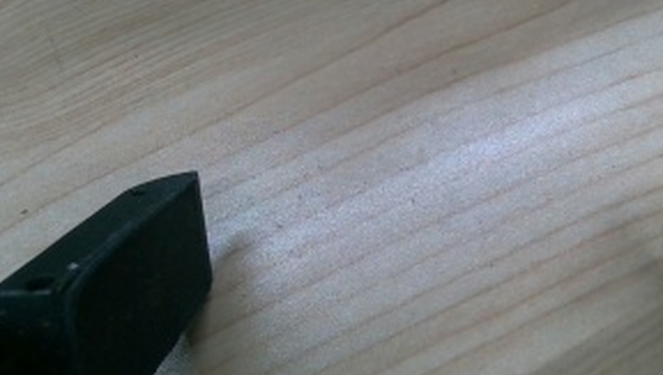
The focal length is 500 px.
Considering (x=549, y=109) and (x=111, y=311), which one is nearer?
(x=111, y=311)

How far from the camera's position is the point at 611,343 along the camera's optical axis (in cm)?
9.0

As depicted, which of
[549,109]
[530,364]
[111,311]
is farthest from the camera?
[549,109]

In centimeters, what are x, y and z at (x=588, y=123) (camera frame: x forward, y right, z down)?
(10.8, 5.9, -1.5)

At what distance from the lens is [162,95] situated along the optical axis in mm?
123

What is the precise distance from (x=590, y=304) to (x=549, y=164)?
0.101ft

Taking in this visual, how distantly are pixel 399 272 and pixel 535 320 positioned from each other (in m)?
0.028

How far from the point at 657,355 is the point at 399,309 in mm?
49

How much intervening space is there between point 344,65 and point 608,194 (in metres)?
0.067

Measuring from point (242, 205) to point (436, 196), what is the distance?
1.62 inches

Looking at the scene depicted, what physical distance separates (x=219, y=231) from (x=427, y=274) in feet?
0.143

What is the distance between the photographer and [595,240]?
98 mm

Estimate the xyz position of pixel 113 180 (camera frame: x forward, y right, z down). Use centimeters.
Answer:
(11.5, -4.7, -0.2)

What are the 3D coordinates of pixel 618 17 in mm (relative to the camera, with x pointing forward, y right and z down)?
(119, 74, -44)

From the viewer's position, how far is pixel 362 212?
106 mm

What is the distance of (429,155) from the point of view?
0.359 feet

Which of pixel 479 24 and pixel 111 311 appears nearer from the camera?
pixel 111 311

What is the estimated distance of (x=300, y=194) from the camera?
0.109 m

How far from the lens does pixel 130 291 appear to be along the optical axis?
6.9 centimetres

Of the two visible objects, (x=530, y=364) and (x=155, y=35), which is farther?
(x=155, y=35)

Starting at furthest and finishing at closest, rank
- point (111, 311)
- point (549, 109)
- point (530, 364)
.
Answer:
point (549, 109) > point (530, 364) > point (111, 311)

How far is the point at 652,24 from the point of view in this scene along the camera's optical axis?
0.117 m

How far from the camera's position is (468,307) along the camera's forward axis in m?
0.096
